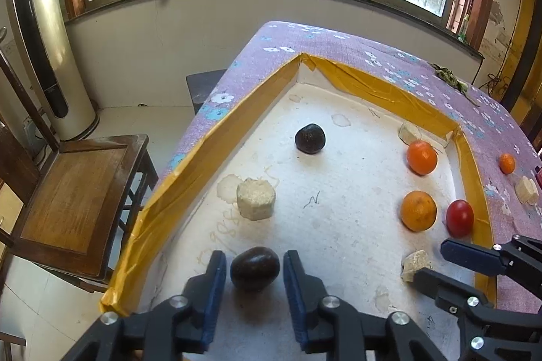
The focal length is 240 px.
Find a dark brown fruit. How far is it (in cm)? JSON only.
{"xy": [254, 268], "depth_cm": 11.1}
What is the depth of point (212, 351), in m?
0.106
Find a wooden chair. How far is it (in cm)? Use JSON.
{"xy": [77, 197], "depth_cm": 49.6}
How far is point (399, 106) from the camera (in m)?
0.235
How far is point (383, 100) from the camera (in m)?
0.240
